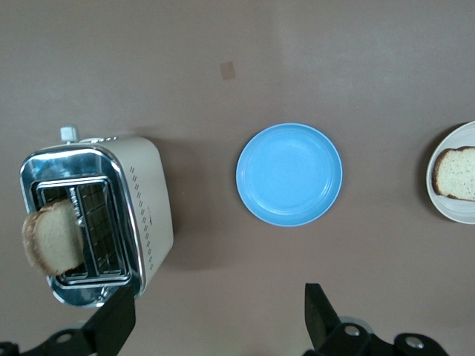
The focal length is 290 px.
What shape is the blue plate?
Round

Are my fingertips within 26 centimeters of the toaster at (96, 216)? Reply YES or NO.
NO.

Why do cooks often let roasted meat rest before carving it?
Resting helps the meat keep more of its juices when it is cut.

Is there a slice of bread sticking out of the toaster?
Yes, a slice of bread is sticking out of the toaster.

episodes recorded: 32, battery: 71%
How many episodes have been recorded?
32 episodes have been recorded.

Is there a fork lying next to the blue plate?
No, there is no fork next to the blue plate.

